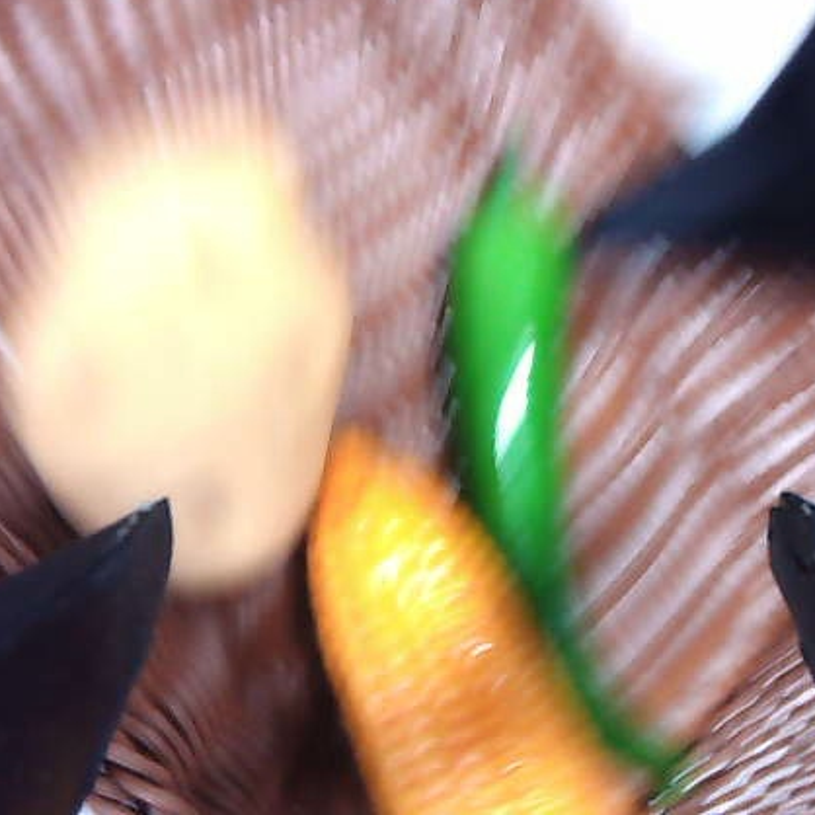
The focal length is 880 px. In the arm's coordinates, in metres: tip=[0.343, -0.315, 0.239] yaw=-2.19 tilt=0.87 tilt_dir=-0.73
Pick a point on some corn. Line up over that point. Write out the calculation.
Corn: at (466, 722)
Going straight down, the gripper lands at: (433, 630)
Gap right in the image ≈ 0.008 m
Gap up in the image ≈ -0.019 m
Image right, in the arm's axes = (cos(yaw), sin(yaw)) = (cos(-2.19), sin(-2.19)) = (-0.580, -0.814)
Image up, in the arm's axes = (-sin(yaw), cos(yaw)) = (0.814, -0.580)
Move = gap right * image right + gap up * image up = 0.008 * (-0.580, -0.814) + (-0.019) * (0.814, -0.580) = (-0.020, 0.005) m
Target = tip + move = (0.343, -0.315) + (-0.020, 0.005) = (0.323, -0.310) m
Distance to move = sqrt((-0.020)^2 + 0.005^2) = 0.021 m
Lined up to begin with (within 0.02 m)? 0.021 >= 0.02, so no
